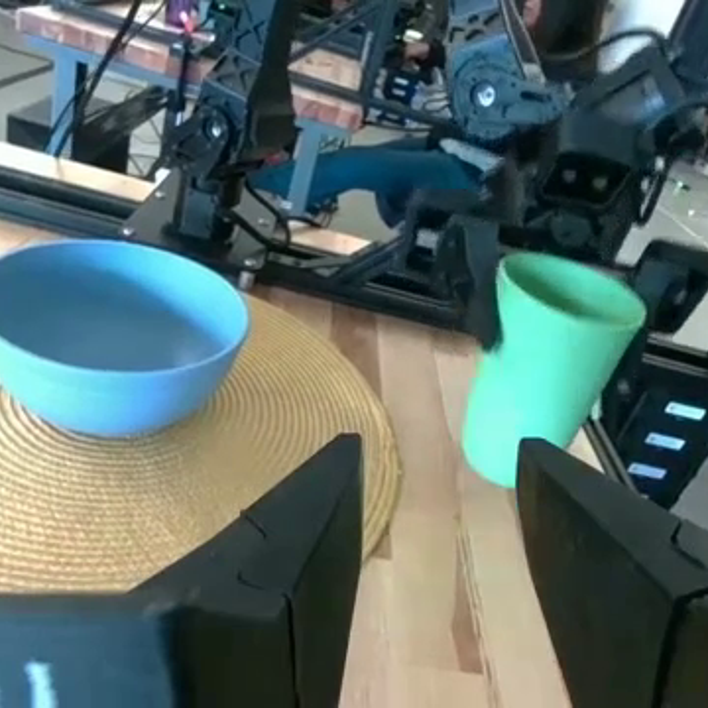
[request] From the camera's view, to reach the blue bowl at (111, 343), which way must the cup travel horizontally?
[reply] left
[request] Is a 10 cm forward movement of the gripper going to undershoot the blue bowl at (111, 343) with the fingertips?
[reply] yes
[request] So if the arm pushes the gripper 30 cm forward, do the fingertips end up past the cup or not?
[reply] yes
